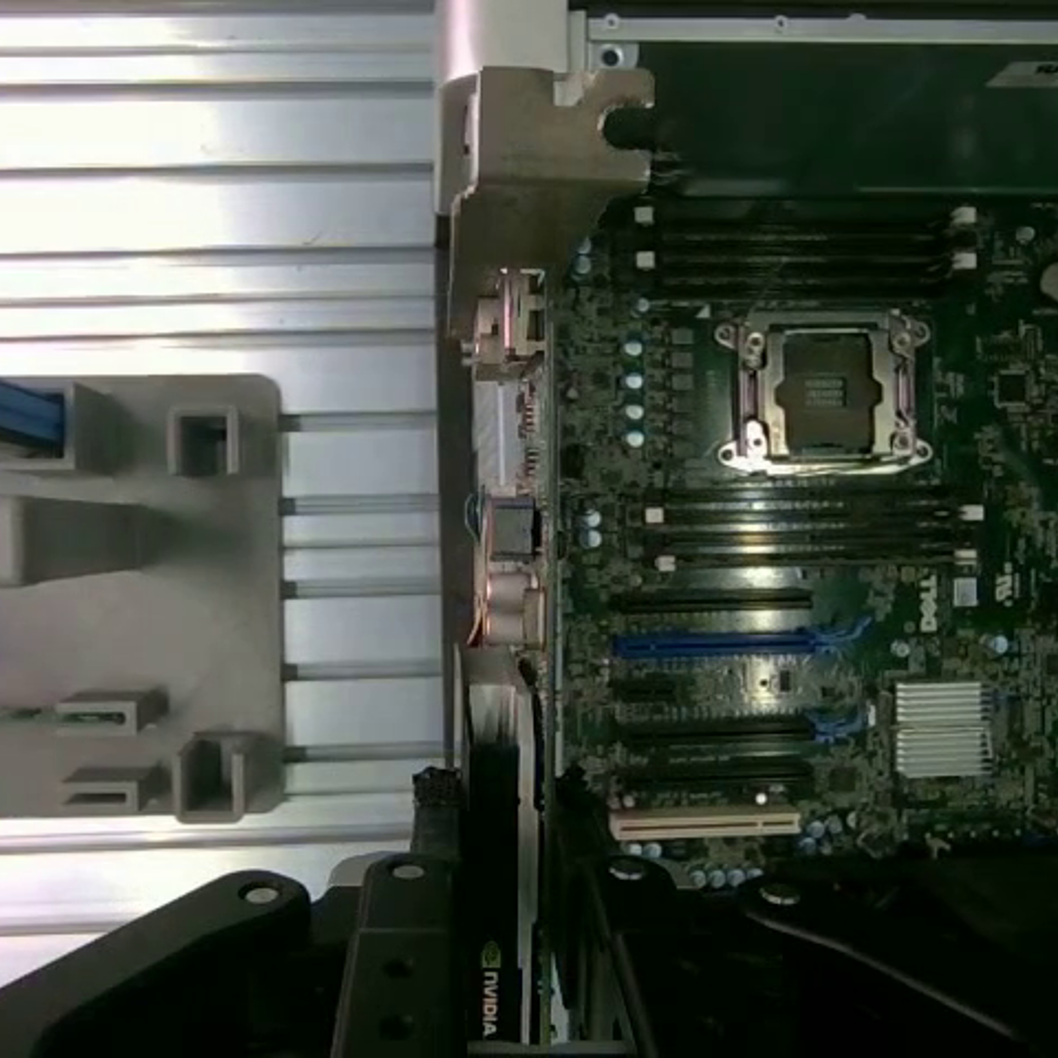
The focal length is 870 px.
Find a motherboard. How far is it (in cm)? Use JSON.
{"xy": [834, 428], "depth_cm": 40.2}
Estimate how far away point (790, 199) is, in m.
0.400
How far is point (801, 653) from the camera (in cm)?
40.6
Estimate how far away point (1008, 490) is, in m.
0.409
